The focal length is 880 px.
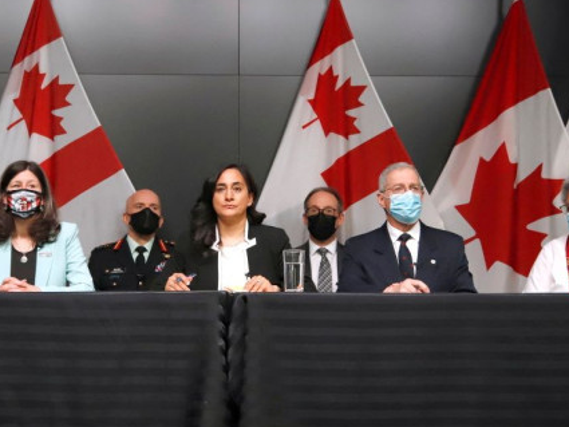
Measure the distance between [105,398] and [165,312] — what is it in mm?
238

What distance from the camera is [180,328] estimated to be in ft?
6.69

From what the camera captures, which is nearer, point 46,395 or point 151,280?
point 46,395

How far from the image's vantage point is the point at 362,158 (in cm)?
428

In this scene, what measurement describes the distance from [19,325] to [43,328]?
6 cm

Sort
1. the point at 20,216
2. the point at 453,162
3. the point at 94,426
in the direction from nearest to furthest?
the point at 94,426
the point at 20,216
the point at 453,162

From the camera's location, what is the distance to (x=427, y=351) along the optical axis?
2.05 metres

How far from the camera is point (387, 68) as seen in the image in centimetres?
463

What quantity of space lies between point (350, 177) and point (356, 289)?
1.39 m

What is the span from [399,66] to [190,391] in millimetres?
2970

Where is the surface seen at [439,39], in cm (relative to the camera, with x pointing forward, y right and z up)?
(464, 81, 91)

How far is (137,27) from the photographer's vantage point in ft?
14.7

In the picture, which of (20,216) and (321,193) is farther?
(321,193)

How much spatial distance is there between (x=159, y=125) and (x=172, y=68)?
0.30 metres

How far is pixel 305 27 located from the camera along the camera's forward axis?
457cm

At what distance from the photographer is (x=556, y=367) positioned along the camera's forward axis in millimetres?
2070

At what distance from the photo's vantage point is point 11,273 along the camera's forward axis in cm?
290

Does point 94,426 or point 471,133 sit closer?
point 94,426

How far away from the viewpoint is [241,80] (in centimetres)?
453

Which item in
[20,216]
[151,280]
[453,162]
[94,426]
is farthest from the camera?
[453,162]

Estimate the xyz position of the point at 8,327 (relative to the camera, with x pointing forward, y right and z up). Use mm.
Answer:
(2012, -641, -266)

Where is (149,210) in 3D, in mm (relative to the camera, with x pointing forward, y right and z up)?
(3867, -598, 11)

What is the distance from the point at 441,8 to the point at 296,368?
3084 mm
